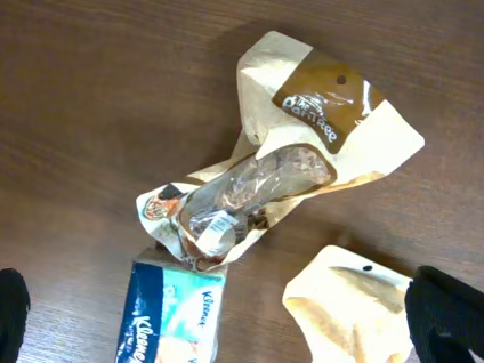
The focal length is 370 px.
The arm's lateral step to align the jaws with the beige snack bag at 327,138 is 79 mm right.
The camera's distance to the beige snack bag at 327,138 comes out to 295 mm.
